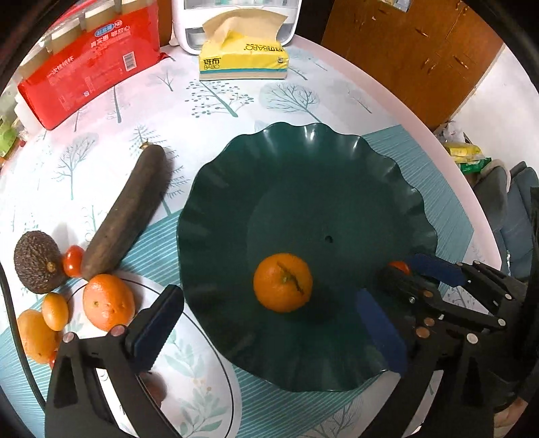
**Measure the width of the orange from the image.**
1.5 inches

**How far into the scene is the yellow tissue box, counting from the camera?**
8.7 inches

**Which one is closer to the lens, the dark cucumber or the dark green scalloped bowl, in this image?**
The dark cucumber

**Camera-to-white leaf-patterned plate range?**
4.7 inches

